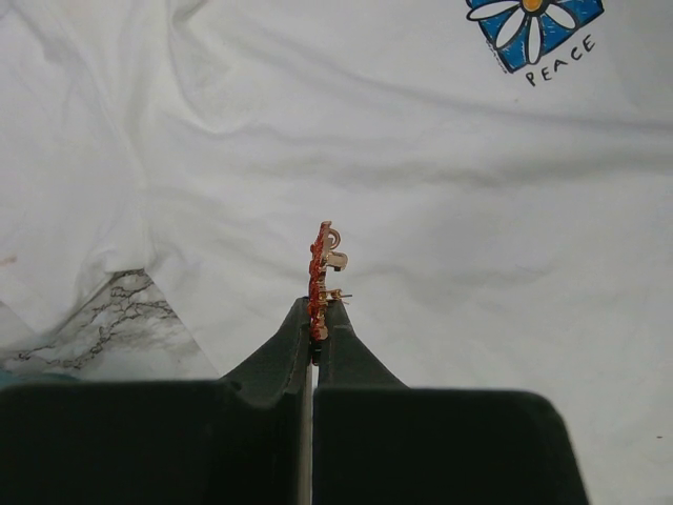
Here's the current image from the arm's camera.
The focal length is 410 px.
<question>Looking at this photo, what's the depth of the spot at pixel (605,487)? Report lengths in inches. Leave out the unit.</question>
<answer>11.9</answer>
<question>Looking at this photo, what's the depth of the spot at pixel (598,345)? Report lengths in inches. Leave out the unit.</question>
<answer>11.5</answer>
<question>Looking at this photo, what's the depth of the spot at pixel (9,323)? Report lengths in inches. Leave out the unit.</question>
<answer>12.6</answer>
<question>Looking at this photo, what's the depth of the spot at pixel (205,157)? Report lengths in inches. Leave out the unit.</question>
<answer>11.7</answer>
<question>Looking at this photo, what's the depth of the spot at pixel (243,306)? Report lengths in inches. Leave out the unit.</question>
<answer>12.1</answer>
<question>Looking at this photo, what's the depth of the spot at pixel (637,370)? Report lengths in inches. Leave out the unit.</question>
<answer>11.5</answer>
